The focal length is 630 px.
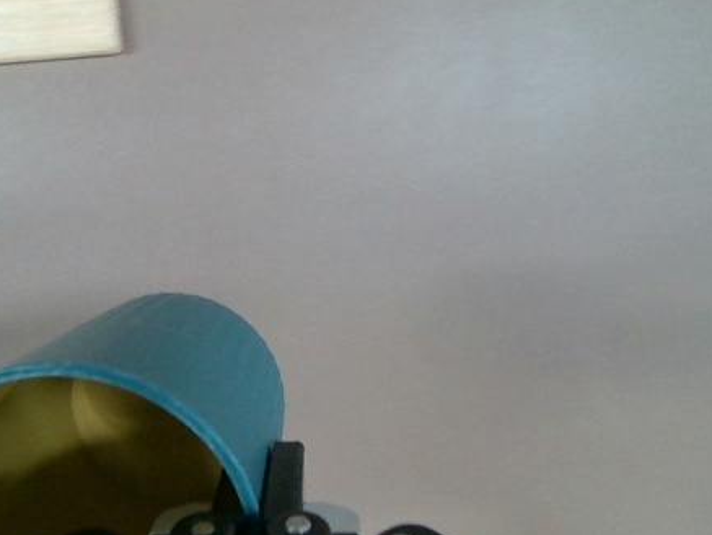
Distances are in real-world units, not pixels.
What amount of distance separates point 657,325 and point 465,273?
6.52 inches

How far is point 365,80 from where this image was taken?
1.557 feet

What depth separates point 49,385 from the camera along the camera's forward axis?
0.638ft

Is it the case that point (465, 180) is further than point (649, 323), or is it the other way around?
point (649, 323)

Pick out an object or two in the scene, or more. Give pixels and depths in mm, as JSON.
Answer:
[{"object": "teal cup", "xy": [106, 439], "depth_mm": 208}]

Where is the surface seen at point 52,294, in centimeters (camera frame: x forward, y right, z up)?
(46.6, -23.2, -2.1)

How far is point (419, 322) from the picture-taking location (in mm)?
505

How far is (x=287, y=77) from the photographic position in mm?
467

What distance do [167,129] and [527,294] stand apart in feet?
1.01

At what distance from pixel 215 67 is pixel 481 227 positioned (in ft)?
0.78

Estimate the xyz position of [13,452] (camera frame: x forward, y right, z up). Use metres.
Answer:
(0.171, -0.096, -0.052)

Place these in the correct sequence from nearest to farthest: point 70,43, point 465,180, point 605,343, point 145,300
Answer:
point 145,300
point 70,43
point 465,180
point 605,343

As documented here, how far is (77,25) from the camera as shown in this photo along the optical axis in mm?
428

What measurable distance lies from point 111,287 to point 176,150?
4.58 inches

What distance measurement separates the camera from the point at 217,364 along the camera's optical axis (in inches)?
6.11

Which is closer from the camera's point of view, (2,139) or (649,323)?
(2,139)

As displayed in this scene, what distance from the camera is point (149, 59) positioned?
453 millimetres

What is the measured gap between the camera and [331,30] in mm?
467
